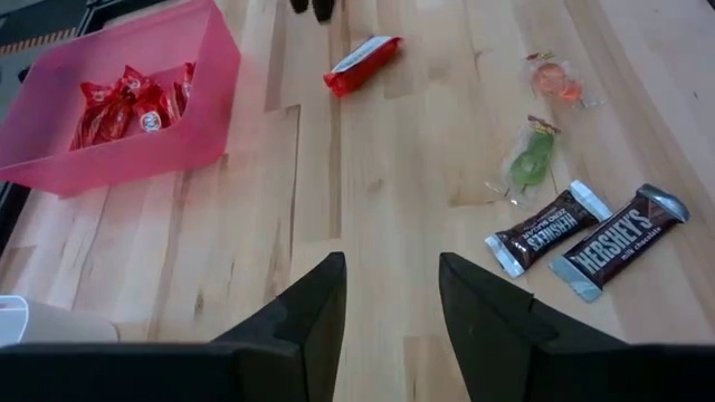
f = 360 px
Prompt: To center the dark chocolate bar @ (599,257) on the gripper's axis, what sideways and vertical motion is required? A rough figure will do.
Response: Right 14 centimeters and down 5 centimeters.

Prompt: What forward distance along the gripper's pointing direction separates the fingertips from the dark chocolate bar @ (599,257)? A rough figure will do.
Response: Approximately 11 centimeters.

